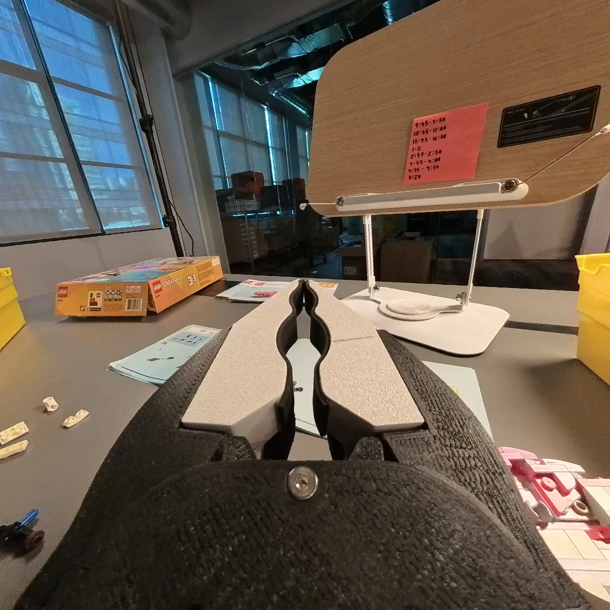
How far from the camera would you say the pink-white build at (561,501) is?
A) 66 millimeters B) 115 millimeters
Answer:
B
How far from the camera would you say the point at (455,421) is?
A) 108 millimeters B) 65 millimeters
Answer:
B
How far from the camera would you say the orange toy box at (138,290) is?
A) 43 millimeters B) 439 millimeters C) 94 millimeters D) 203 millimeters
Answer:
B
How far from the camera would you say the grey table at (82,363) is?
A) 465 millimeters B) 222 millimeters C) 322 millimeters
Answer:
C
